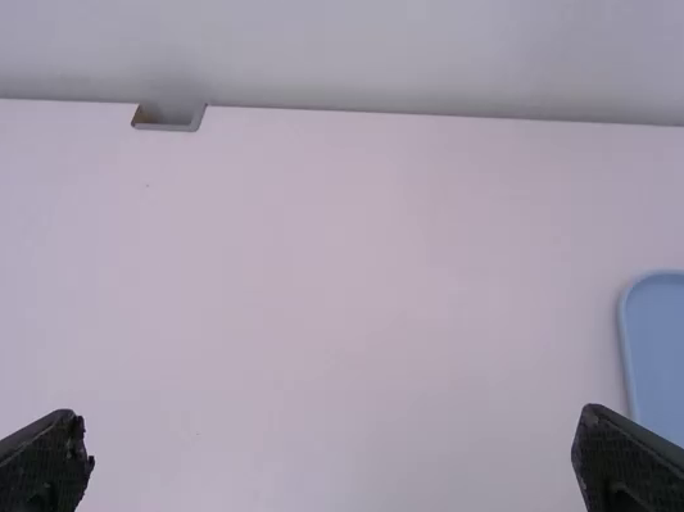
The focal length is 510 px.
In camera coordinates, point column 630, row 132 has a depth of 40.6 cm.
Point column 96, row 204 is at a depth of 40.1 cm.
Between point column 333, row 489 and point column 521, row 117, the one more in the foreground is point column 333, row 489.
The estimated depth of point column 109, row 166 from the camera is 42.0 cm.
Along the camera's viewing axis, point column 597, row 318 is 33.1 cm out.
